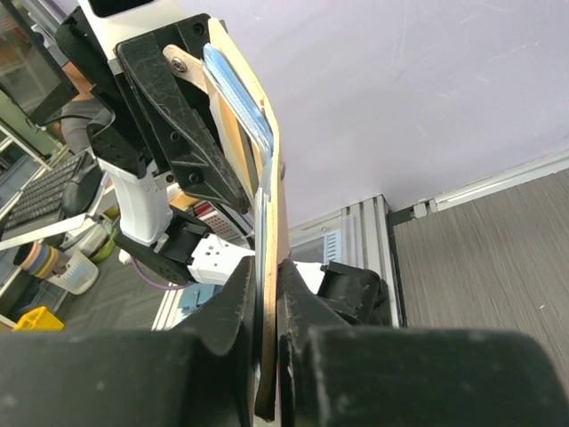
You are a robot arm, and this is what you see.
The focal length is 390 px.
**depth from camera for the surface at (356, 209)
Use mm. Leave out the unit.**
795

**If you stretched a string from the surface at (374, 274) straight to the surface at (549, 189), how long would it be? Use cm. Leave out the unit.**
31.0

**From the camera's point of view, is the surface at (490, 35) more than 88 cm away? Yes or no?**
no

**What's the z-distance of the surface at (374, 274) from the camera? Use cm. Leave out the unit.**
50.8

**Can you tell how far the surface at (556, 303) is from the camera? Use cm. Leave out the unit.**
46.8

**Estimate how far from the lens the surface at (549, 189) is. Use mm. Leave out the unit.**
581

